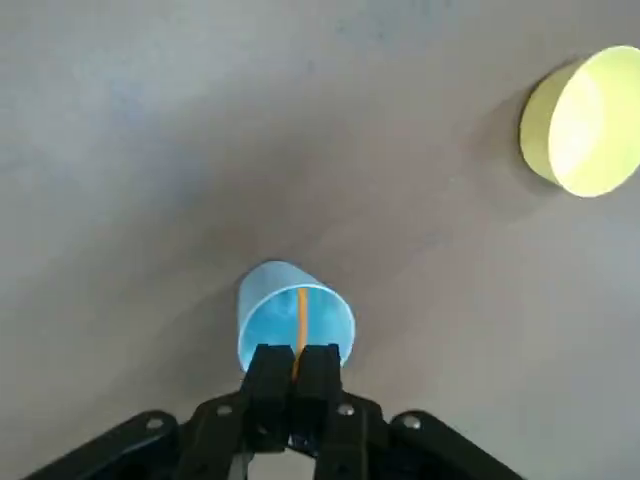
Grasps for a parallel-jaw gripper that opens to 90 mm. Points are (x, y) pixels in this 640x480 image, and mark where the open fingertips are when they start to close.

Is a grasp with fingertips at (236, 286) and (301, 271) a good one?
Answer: No

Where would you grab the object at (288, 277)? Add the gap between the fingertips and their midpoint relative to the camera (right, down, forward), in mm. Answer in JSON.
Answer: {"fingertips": [[271, 256], [283, 293]], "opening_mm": 30, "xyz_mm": [-32, 22, 272]}

